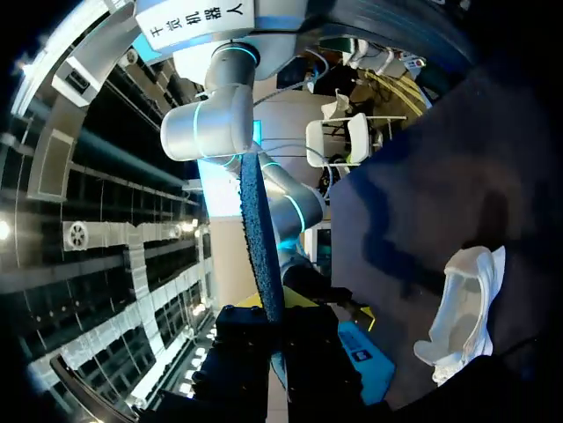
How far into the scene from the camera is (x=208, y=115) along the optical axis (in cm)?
27.5

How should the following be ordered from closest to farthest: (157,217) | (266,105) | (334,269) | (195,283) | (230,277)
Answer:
(334,269) → (266,105) → (230,277) → (157,217) → (195,283)

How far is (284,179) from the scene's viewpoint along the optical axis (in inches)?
19.88

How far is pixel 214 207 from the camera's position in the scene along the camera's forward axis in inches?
77.28

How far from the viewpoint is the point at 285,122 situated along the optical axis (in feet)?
6.91

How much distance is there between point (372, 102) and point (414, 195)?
1823mm

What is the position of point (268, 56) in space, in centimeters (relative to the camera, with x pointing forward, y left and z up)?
(35.8, 2.9, 41.9)

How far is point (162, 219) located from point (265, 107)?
478.7 cm

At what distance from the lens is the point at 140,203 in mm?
4013

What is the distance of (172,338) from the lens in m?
4.42

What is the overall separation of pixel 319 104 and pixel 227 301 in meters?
3.04

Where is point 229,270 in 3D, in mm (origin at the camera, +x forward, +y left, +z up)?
(2368, 681, -741)

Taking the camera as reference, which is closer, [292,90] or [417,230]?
[417,230]

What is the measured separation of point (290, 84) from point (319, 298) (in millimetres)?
2551

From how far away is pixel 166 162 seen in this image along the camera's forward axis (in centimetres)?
492.0

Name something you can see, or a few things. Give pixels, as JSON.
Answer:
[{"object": "insole", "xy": [261, 238]}]

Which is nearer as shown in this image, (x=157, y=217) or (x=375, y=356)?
(x=375, y=356)

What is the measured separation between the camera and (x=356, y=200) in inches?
27.13
